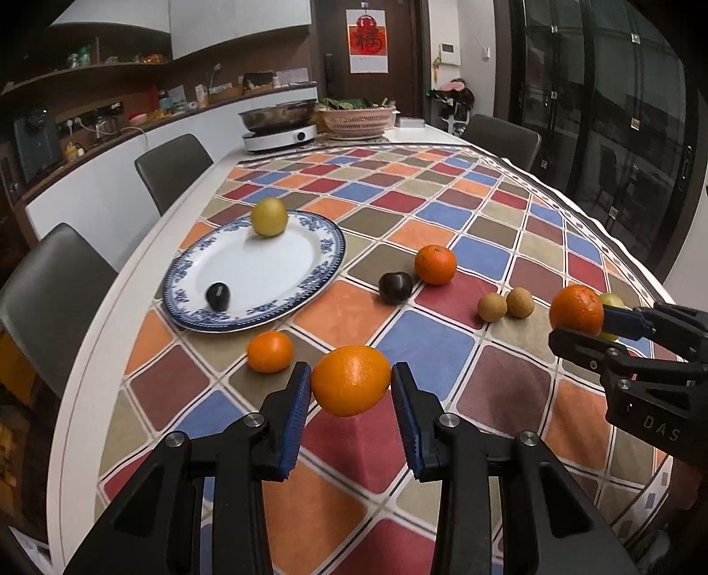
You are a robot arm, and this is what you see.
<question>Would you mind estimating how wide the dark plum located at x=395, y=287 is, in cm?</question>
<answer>3.0 cm</answer>
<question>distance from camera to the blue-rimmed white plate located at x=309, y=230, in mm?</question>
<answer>325 mm</answer>
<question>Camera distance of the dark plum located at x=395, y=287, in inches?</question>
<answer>8.9 in</answer>
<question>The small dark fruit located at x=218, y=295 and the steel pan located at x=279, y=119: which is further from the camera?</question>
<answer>the steel pan</answer>
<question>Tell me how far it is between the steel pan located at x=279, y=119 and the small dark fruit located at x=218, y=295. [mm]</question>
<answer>691 mm</answer>
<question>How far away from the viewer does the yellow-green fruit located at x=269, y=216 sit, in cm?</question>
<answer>30.5 cm</answer>
